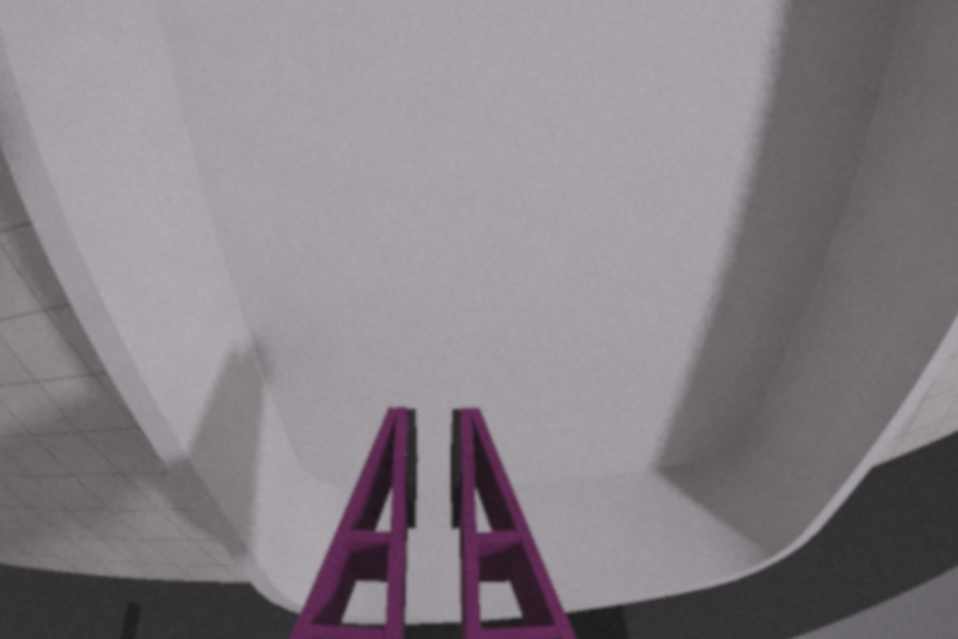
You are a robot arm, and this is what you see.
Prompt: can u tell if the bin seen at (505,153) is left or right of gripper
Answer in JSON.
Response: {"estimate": "right"}

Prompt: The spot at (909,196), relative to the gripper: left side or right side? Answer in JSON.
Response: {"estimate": "right"}

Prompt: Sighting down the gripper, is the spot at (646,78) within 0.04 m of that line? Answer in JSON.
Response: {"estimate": false}

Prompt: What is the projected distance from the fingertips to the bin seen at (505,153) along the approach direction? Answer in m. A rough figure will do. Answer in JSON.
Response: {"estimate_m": 0.06}

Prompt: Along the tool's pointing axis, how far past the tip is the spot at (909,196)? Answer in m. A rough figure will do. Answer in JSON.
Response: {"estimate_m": 0.04}

